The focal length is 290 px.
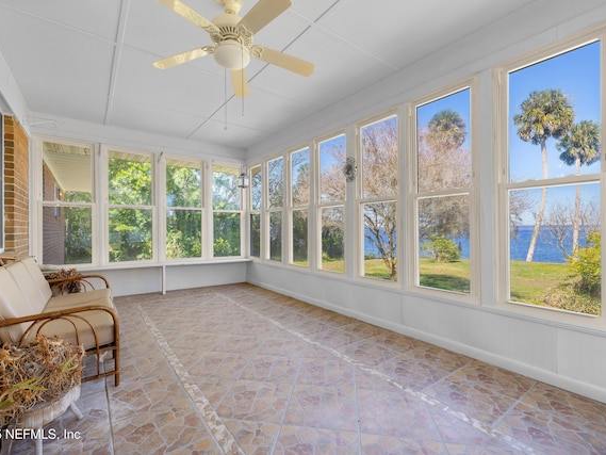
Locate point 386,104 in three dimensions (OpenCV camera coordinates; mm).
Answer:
(1040, -1531, 3613)

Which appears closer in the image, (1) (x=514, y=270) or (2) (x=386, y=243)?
(1) (x=514, y=270)

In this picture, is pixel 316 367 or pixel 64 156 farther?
pixel 64 156

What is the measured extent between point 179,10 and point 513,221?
311cm

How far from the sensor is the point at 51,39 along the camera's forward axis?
2.79 metres

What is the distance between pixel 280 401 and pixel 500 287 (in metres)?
2.18

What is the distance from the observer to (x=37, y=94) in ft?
12.8

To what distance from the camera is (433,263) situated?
3.24 meters

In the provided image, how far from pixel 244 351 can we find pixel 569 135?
3471 mm

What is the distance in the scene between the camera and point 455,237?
307cm

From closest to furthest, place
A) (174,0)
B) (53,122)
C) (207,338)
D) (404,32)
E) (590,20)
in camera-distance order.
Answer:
(174,0) < (590,20) < (404,32) < (207,338) < (53,122)

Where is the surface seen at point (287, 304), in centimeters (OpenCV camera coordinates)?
(-26, 127, 479)

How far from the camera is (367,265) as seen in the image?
13.1ft

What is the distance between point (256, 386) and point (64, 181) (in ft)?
16.3

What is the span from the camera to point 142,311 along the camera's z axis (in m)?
4.37

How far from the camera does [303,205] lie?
5125 mm

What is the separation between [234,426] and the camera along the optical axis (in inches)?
73.5

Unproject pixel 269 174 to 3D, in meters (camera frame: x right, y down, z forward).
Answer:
(-0.69, -1.11, 6.05)

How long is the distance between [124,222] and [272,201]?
2775mm

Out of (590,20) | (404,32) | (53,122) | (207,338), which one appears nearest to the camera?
(590,20)

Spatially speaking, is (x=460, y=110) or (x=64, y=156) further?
(x=64, y=156)

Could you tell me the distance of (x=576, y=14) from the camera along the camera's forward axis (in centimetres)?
222

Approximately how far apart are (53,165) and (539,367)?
6964 millimetres
